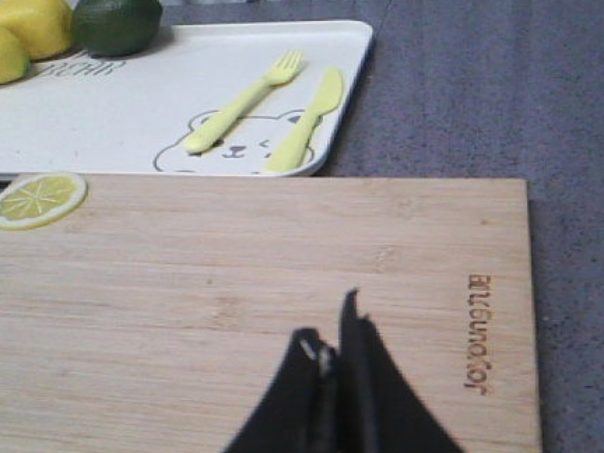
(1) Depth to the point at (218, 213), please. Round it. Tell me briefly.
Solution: Close to 16 in.
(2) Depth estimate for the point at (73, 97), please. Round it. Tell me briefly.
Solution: It's 23 in away.
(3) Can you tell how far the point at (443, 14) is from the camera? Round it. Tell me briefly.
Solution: The depth is 26 in.
